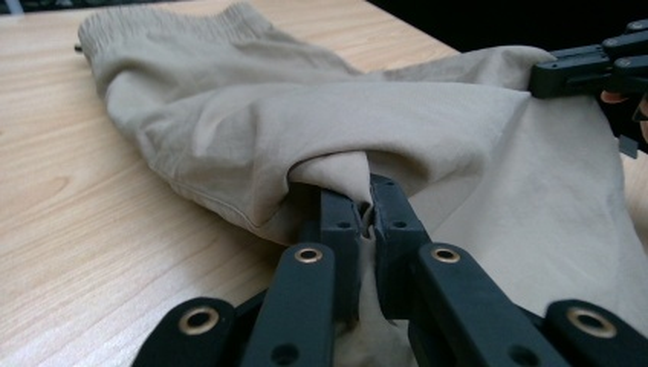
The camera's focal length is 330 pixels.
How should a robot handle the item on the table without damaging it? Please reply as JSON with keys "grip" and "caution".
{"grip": "pinch a fold gently and lift slowly", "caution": "avoid pulling hard or snagging the material"}

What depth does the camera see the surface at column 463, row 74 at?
9.0 inches

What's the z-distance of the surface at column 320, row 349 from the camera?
1.9 inches

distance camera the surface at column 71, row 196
8.0 inches

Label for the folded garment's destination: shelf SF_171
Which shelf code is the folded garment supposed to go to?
SF_171

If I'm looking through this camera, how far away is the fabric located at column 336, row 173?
3.7 inches

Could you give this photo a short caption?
Robot grippers handling beige clothing

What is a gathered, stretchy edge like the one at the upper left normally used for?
It normally holds a garment snugly in place around the body.

